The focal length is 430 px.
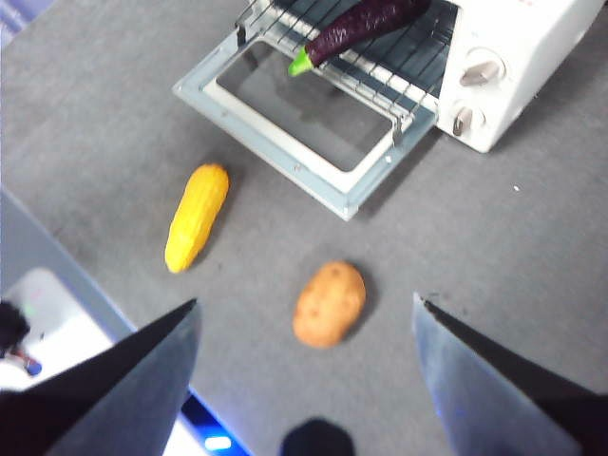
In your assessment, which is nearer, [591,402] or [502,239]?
[591,402]

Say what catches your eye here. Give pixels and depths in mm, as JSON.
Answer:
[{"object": "yellow ribbed vegetable", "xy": [197, 216], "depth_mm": 490}, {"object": "eggplant", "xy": [361, 23], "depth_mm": 448}]

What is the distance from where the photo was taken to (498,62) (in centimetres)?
35.5

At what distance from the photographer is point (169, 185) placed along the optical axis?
549 millimetres

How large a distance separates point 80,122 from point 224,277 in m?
0.317

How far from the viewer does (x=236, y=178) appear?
1.775 ft

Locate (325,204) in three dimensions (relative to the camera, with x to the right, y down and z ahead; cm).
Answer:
(1.5, -2.4, 46.8)

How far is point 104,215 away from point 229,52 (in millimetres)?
263

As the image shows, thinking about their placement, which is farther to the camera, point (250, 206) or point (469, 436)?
point (250, 206)

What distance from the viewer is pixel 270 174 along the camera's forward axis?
53.7cm

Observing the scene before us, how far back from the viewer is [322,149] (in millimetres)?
538

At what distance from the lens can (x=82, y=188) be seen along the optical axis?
56.4 cm

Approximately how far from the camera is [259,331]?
475mm

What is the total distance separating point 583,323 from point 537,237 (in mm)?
96

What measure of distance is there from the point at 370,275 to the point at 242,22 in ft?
1.278

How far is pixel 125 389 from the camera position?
0.085 m

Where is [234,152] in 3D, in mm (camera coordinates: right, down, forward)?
(-100, -96, 553)

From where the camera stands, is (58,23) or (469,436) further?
(58,23)
